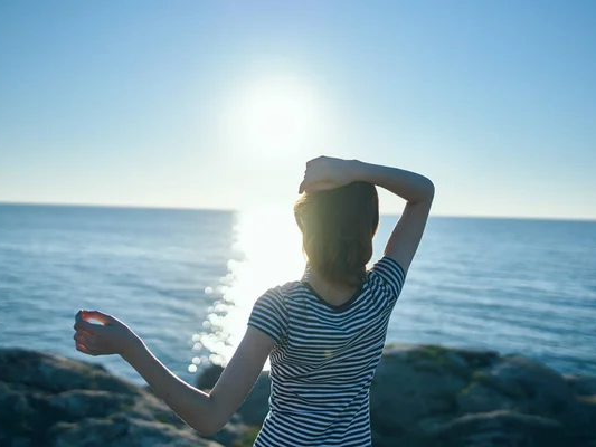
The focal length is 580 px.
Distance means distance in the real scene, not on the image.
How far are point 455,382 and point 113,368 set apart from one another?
14.4m

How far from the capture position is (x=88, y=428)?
629cm

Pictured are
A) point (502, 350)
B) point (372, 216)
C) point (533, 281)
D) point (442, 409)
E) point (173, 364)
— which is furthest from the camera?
point (533, 281)

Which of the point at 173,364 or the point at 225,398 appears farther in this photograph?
the point at 173,364

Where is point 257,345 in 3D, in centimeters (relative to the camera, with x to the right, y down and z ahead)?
(-15, 45, 211)

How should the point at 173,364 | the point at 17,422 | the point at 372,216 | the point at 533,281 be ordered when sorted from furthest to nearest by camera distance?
the point at 533,281
the point at 173,364
the point at 17,422
the point at 372,216

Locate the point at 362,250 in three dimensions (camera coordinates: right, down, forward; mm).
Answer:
(258, 109, 2307)

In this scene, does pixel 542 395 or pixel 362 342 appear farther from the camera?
pixel 542 395

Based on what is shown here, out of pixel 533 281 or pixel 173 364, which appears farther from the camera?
pixel 533 281

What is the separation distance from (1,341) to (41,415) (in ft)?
64.1

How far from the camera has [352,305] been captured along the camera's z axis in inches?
93.0

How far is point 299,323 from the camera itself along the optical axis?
2.20 m

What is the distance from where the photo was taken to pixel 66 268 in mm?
51641

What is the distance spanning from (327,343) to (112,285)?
1636 inches

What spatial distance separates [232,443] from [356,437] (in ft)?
18.4

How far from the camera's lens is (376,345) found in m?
2.50

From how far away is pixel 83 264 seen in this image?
56.2 m

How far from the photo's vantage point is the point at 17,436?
6278 millimetres

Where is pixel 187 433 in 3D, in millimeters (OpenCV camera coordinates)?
(-1290, 2444, 6774)

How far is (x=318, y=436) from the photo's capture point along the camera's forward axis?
92.7 inches

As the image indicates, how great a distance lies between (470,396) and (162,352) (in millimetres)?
16963

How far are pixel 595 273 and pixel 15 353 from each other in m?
61.3

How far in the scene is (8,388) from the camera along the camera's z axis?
686 centimetres
